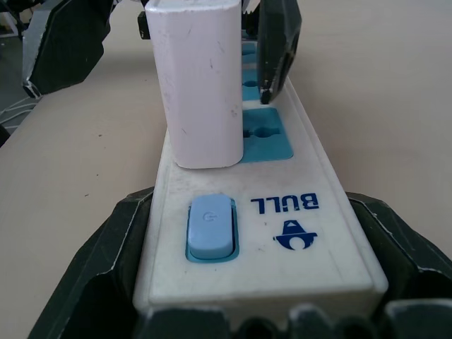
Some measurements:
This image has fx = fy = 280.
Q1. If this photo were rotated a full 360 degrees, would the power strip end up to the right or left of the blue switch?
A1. Right

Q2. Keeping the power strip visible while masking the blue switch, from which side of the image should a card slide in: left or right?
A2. Left

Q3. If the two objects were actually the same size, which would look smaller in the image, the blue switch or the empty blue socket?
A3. The empty blue socket

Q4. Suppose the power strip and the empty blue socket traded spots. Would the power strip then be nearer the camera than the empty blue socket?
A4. No

